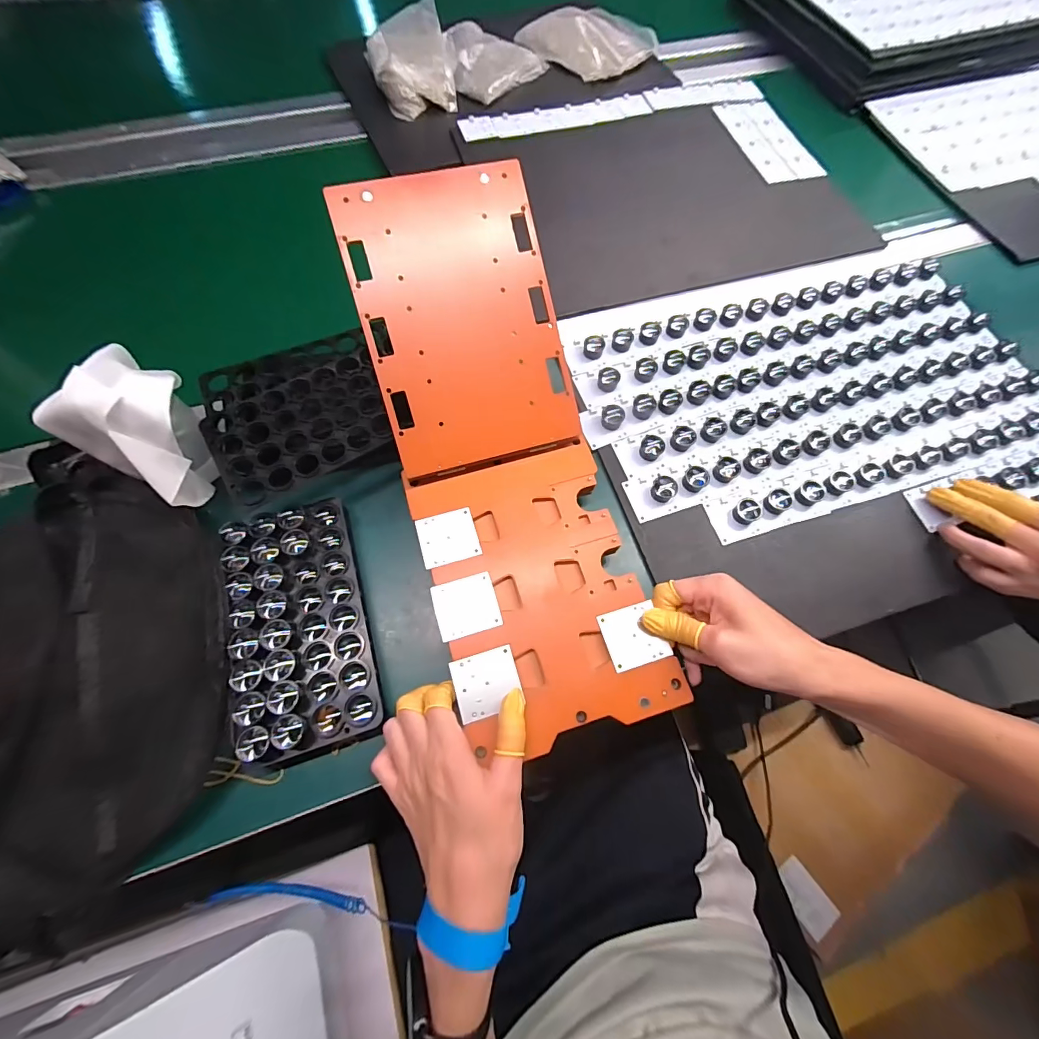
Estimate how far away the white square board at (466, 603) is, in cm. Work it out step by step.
Opposite edges: (435, 616), (496, 598)
Actual span ≈ 5.0 cm
Span in pixels = sqrt((496 - 435)^2 + (616 - 598)^2) = 64 px
Focal length ≈ 440 px
Distance = focal length * actual span / span in pixels = 440 * 5.0 / 64 = 34.4 cm
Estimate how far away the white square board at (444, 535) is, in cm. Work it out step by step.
Opposite edges: (419, 546), (476, 530)
Actual span ≈ 4.9 cm
Span in pixels = sqrt((476 - 419)^2 + (546 - 530)^2) = 59 px
Distance = focal length * actual span / span in pixels = 440 * 4.9 / 59 = 36.5 cm
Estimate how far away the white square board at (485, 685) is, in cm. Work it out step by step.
Opposite edges: (455, 695), (518, 674)
Actual span ≈ 4.9 cm
Span in pixels = sqrt((518 - 455)^2 + (695 - 674)^2) = 66 px
Distance = focal length * actual span / span in pixels = 440 * 4.9 / 66 = 32.7 cm
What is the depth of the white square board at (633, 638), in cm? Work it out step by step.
Opposite edges: (612, 664), (670, 644)
Actual span ≈ 4.8 cm
Span in pixels = sqrt((670 - 612)^2 + (664 - 644)^2) = 61 px
Distance = focal length * actual span / span in pixels = 440 * 4.8 / 61 = 34.6 cm
